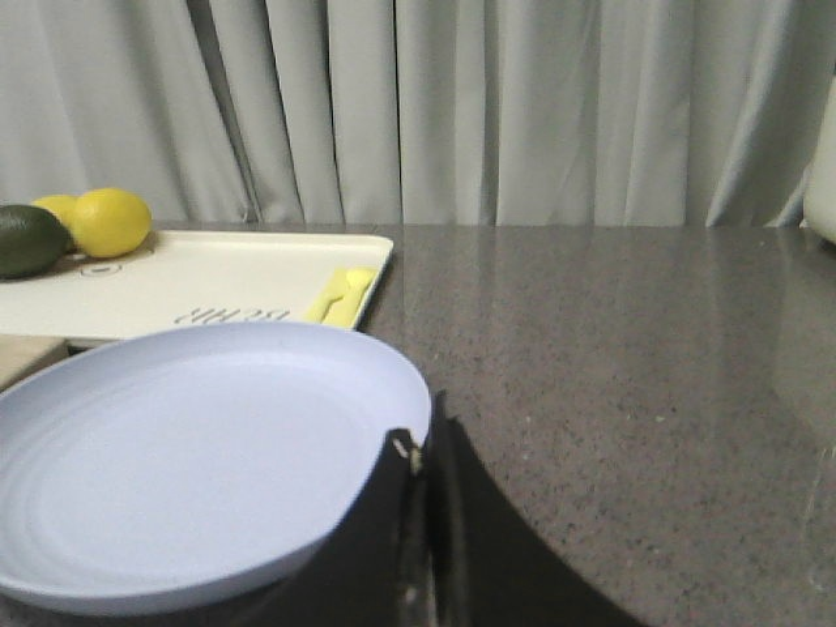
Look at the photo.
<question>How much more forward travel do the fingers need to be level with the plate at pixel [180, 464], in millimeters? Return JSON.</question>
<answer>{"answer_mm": 177}</answer>
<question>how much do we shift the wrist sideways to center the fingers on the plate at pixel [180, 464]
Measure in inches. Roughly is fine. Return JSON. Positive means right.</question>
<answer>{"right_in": -5}</answer>
